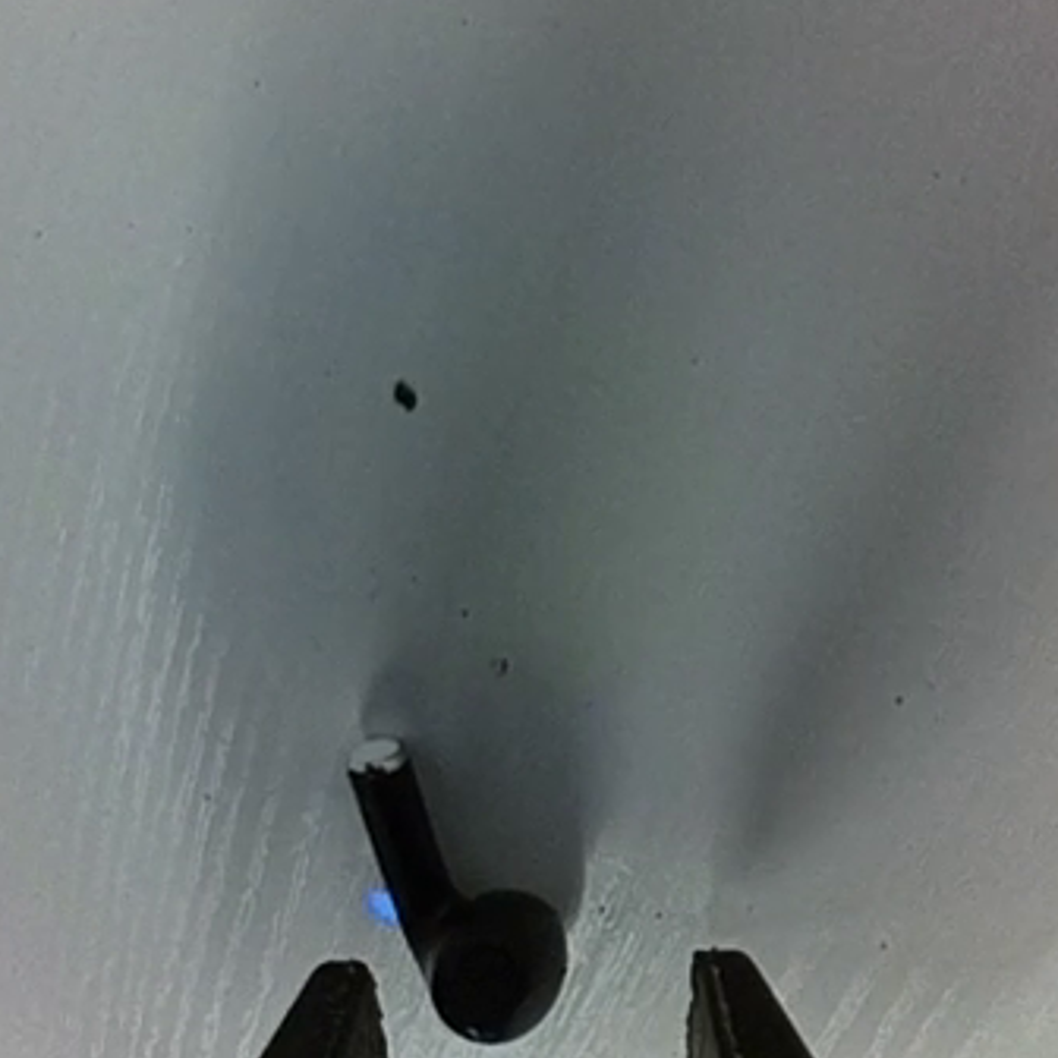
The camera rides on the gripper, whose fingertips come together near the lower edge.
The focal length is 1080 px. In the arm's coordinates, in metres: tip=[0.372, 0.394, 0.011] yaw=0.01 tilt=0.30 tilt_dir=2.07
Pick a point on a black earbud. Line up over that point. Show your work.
Black earbud: pixel (489, 949)
Where the gripper would land: (538, 998)
Offset right in the picture ≈ -0.005 m
Offset up in the picture ≈ 0.005 m
Picture right, in the arm's axes = (cos(yaw), sin(yaw)) = (cos(0.01), sin(0.01)) = (1.000, 0.010)
Picture up, in the arm's axes = (-sin(yaw), cos(yaw)) = (-0.010, 1.000)
Move = offset right * picture right + offset up * picture up = -0.005 * (1.000, 0.010) + 0.005 * (-0.010, 1.000) = (-0.005, 0.005) m
Goal = tip + move = (0.372, 0.394) + (-0.005, 0.005) = (0.367, 0.399) m
Distance to move = sqrt((-0.005)^2 + 0.005^2) = 0.007 m
Already lined up (within 0.02 m)? 0.007 < 0.02, so yes
